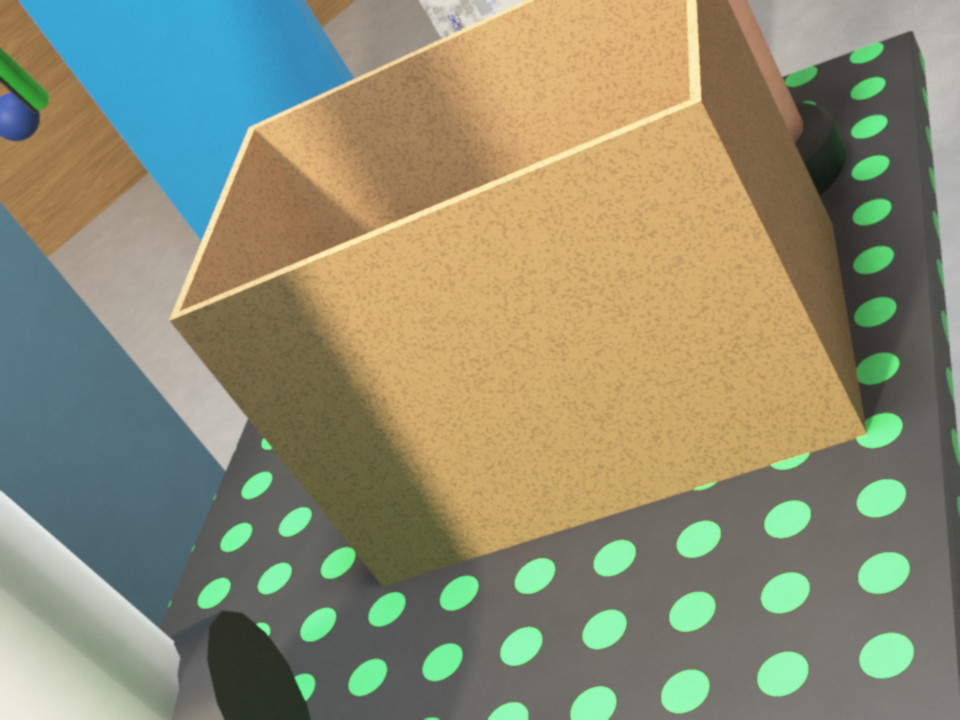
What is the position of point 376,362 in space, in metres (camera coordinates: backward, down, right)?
(-0.791, 0.001, -0.055)

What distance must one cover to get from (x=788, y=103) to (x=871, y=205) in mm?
86

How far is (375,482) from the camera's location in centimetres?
84.6

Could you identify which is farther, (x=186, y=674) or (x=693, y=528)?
(x=693, y=528)

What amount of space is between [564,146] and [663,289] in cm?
20.6

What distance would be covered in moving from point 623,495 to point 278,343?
20.9 centimetres

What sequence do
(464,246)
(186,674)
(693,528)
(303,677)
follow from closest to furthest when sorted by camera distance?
(186,674), (464,246), (693,528), (303,677)

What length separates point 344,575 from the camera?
927 mm

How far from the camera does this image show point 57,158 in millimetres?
4319

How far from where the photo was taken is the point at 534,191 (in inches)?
28.17

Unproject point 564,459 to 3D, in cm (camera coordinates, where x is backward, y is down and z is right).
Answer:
(-82.2, 5.5, 4.6)

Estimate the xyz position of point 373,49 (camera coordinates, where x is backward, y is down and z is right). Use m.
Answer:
(-4.313, -0.893, -0.306)

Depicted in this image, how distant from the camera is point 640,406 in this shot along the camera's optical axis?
2.603 ft

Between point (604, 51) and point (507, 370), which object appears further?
point (604, 51)

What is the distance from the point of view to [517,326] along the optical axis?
0.77 meters

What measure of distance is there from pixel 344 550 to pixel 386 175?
23.8 cm

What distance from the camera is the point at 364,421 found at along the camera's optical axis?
81.8 centimetres

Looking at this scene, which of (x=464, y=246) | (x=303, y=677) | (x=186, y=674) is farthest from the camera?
(x=303, y=677)

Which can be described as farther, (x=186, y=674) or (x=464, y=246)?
(x=464, y=246)

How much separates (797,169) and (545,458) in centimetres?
23.4

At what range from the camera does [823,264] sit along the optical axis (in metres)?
0.85

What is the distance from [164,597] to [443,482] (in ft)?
2.10

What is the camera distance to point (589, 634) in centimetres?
78.3
